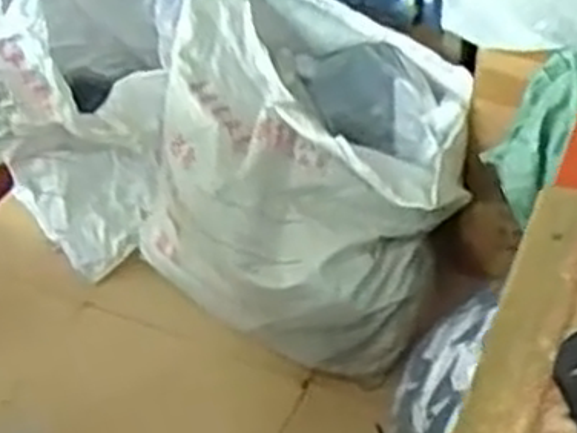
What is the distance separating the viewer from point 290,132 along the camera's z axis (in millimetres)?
1764

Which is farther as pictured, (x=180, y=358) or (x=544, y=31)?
(x=180, y=358)

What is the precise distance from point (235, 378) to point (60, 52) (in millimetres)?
762

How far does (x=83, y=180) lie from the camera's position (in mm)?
2040

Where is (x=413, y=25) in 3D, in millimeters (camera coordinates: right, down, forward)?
(243, -371, 1999)

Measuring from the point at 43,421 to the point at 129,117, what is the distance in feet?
1.846

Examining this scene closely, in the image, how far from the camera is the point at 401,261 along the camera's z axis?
188.8cm

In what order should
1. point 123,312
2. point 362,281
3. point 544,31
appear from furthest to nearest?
1. point 123,312
2. point 362,281
3. point 544,31

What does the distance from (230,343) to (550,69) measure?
2.455 feet

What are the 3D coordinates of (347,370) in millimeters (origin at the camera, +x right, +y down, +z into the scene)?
(107, 278, 1896)

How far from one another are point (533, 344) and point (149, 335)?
1385 millimetres

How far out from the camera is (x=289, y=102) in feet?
6.043

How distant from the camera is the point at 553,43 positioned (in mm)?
1653

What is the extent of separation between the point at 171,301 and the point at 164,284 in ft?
0.117

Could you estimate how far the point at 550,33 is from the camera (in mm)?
1619

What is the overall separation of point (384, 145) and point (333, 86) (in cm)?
15.2

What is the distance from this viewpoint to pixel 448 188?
186.4cm

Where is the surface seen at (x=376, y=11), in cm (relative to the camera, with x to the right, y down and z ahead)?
(17.1, -39.6, 199.1)

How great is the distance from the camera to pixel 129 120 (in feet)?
6.328

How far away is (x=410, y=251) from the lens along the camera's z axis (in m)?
1.900

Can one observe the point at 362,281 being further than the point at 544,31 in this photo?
Yes

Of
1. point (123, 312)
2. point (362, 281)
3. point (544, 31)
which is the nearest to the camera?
point (544, 31)
